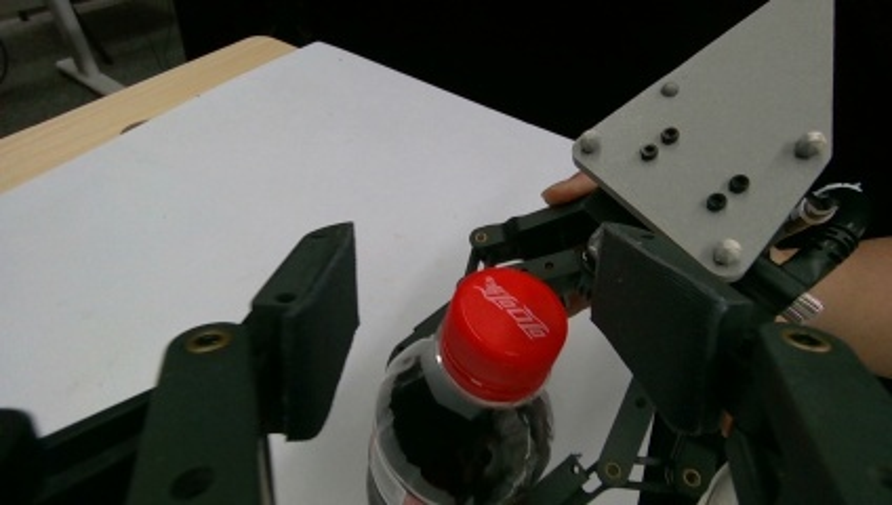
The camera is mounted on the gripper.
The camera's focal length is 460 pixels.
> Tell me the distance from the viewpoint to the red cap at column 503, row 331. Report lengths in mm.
I'd say 114 millimeters.
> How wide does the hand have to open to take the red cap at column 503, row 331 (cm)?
Somewhere near 2.9 centimeters.
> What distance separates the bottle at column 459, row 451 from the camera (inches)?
5.3 inches.
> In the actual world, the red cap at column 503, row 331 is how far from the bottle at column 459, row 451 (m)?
Somewhere around 0.046 meters.
